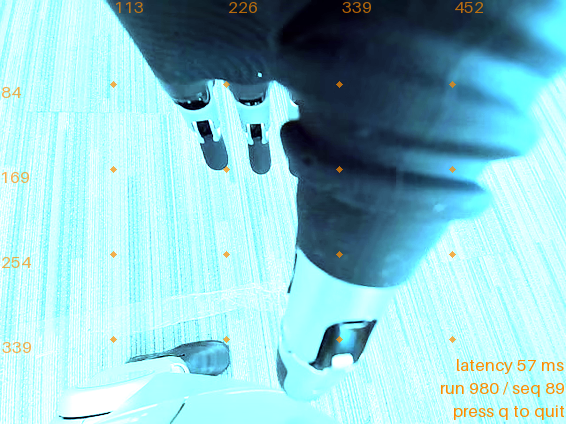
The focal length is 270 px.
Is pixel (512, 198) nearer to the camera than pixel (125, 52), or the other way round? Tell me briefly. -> Should be pixel (125, 52).
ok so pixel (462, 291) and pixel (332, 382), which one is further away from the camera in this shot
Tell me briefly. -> Pixel (462, 291) is further.
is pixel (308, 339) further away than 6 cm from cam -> yes
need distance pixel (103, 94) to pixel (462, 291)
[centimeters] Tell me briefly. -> About 105.5 cm apart.
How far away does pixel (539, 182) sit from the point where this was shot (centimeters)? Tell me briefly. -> About 104.3 cm from the camera.
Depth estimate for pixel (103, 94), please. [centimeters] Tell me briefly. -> Roughly 63.0 cm from the viewpoint.
